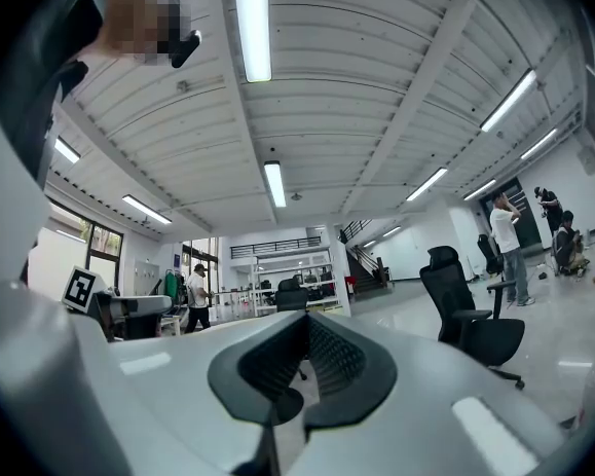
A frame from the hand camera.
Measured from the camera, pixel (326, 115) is 1.55 metres away.
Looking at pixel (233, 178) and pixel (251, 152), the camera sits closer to pixel (251, 152).
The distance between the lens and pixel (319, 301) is 3.28 metres.
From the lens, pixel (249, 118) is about 1.49 metres away.
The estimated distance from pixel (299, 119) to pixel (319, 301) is 3.35 metres.
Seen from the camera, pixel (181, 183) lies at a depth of 2.31 metres.
